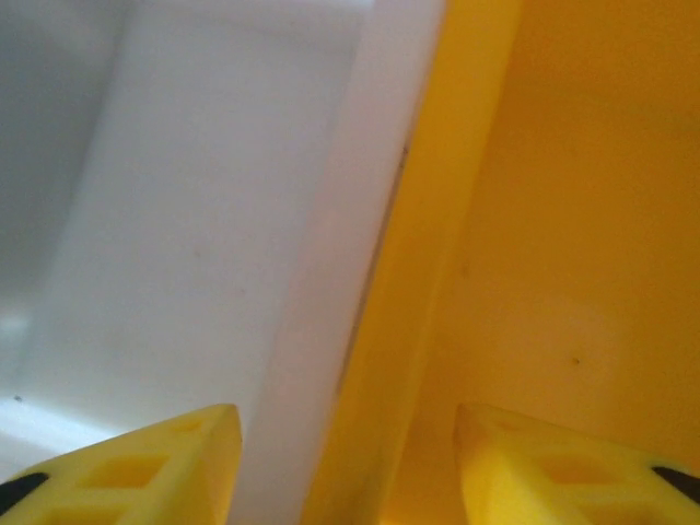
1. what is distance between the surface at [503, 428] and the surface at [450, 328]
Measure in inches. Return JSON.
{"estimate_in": 2.3}
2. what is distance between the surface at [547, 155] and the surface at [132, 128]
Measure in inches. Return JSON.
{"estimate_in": 5.5}
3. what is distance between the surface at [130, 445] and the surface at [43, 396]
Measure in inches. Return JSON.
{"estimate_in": 4.1}
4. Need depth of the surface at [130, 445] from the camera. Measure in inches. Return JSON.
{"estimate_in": 2.8}
